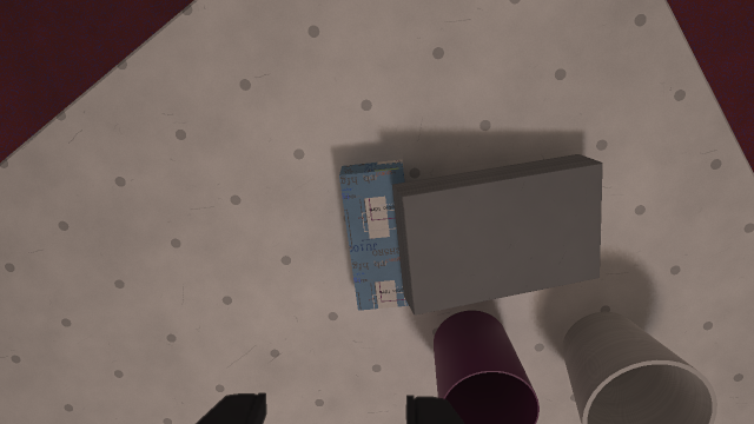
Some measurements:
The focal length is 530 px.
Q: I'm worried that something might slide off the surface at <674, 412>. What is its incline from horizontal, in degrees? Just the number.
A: 81
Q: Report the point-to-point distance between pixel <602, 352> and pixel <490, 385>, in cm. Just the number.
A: 9.0
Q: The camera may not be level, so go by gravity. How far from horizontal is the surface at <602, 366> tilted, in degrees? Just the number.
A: 81
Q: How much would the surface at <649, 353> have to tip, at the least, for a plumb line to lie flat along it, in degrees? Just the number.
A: 9
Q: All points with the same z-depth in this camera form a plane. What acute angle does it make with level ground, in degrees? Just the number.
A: 19
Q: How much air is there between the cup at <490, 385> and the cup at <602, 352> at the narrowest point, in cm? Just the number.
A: 2.8
